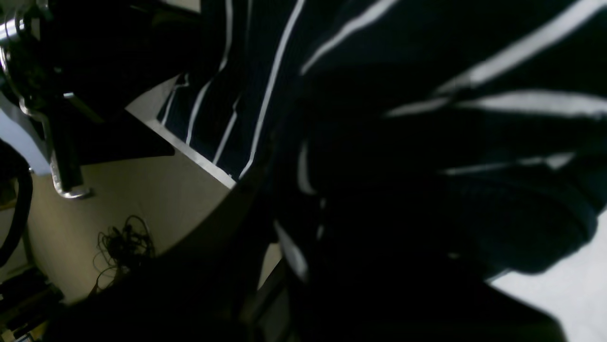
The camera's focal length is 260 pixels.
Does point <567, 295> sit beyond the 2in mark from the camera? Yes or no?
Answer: yes
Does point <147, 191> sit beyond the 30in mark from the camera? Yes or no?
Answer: yes
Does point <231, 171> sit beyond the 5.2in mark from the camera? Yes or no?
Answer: yes
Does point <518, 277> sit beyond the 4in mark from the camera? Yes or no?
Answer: yes
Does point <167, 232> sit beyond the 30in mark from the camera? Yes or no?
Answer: yes
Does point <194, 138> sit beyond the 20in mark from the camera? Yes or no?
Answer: no
